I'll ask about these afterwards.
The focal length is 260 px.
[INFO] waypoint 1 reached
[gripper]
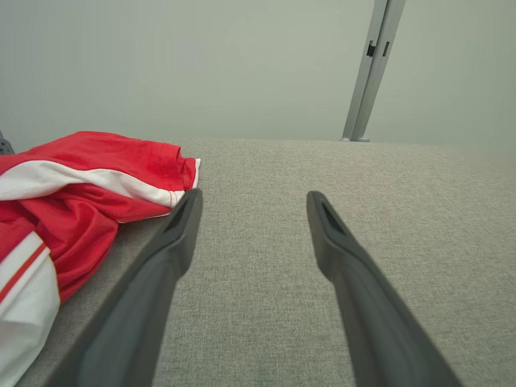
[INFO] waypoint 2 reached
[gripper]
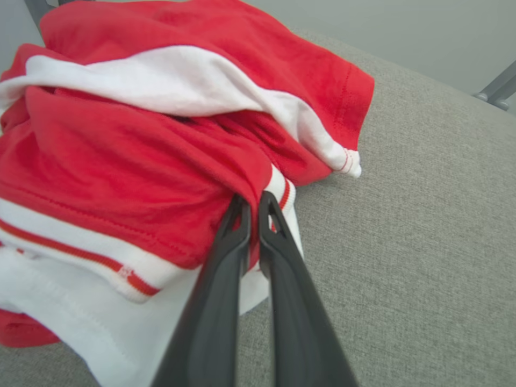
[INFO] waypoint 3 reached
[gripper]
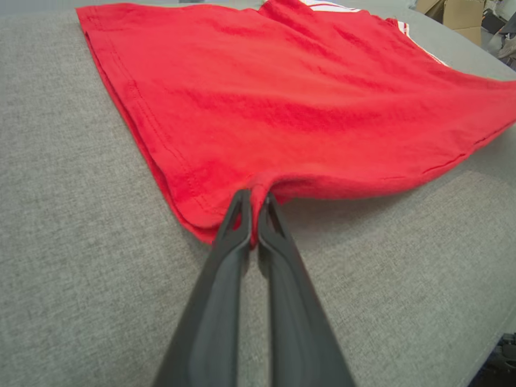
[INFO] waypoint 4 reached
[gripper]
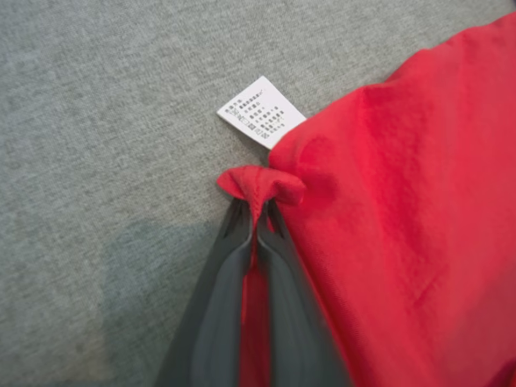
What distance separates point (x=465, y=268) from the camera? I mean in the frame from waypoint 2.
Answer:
~7 inches
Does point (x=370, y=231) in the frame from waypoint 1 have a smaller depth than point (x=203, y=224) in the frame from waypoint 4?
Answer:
No
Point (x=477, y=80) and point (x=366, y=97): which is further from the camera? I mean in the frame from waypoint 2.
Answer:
Point (x=477, y=80)
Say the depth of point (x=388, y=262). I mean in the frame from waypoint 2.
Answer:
~7 inches
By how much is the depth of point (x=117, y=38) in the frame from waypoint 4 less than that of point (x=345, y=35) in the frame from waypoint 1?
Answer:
20 inches
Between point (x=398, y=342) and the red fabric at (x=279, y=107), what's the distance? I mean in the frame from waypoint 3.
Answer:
~7 inches
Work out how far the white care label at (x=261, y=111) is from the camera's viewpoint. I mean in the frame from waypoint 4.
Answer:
~4 inches
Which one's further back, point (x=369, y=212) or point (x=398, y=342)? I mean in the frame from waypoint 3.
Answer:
Point (x=369, y=212)
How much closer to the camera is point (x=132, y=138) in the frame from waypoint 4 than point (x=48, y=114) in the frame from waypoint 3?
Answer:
3 inches
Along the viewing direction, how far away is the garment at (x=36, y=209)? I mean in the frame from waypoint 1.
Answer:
~7 inches
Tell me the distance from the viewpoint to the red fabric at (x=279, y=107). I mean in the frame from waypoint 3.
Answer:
~8 inches
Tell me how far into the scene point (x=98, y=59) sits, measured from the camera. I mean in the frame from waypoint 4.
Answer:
~4 inches
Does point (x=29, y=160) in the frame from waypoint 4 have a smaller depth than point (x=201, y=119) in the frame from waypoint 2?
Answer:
Yes
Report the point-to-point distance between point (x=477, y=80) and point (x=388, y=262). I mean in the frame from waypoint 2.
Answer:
~24 inches
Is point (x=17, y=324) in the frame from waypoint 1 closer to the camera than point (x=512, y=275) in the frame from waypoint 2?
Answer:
Yes
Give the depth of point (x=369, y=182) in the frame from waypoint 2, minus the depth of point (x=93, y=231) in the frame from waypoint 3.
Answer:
3 inches
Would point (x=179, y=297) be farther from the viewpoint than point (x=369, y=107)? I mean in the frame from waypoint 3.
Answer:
No
